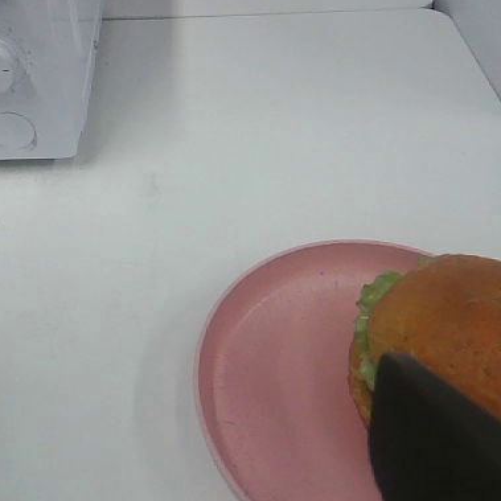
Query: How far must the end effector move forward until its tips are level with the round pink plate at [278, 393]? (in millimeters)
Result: About 225 mm.
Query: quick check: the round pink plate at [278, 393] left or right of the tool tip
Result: Right.
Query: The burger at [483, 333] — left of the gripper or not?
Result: No.
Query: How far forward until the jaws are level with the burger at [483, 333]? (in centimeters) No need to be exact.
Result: About 16 cm.
